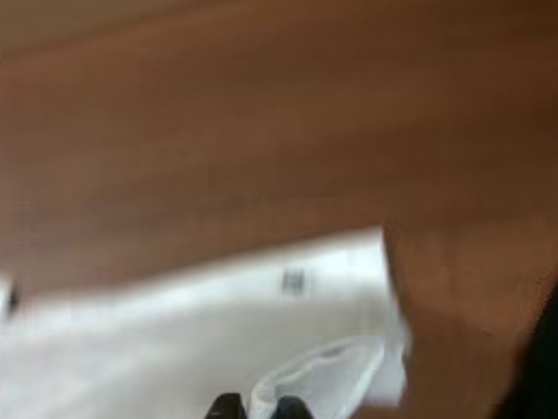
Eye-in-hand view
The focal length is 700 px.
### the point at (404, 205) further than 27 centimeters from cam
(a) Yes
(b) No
a

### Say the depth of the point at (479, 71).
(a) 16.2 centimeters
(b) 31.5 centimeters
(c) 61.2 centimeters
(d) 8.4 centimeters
c

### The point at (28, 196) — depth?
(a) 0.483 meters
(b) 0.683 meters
b

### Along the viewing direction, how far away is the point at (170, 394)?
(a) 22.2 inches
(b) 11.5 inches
a

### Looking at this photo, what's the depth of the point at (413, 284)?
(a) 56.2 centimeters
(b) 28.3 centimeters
a

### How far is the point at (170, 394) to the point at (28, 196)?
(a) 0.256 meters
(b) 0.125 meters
a

